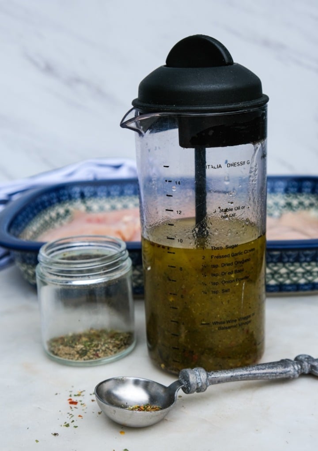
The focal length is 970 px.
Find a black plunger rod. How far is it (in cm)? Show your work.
Location: (200, 190)
Endpoints: (199, 147), (200, 235)
Size in the image = √((200 − 199)² + (235 − 147)²) = 88 px
Actual size ≈ 5.5 cm
Depth = focal length × actual size ÷ size in the image = 970 × 5.5 ÷ 88 = 60.6 cm
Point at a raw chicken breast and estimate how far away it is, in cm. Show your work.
Location: (99, 226)
Endpoints: (38, 237), (140, 222)
Size in the image = √((140 − 38)² + (237 − 222)²) = 103 px
Actual size ≈ 9.4 cm
Depth = focal length × actual size ÷ size in the image = 970 × 9.4 ÷ 103 = 88.5 cm
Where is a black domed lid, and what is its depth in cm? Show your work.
Location: (199, 80)
Endpoints: (140, 83), (259, 79)
Size in the image = √((259 − 140)² + (83 − 79)²) = 119 px
Actual size ≈ 7.2 cm
Depth = focal length × actual size ÷ size in the image = 970 × 7.2 ÷ 119 = 58.7 cm
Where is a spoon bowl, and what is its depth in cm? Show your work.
Location: (135, 396)
Endpoints: (96, 398), (175, 400)
Size in the image = √((175 − 96)² + (400 − 398)²) = 79 px
Actual size ≈ 4.9 cm
Depth = focal length × actual size ÷ size in the image = 970 × 4.9 ÷ 79 = 60.2 cm
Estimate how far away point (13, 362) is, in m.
0.690
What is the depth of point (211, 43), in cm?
59.3
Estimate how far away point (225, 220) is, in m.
0.609
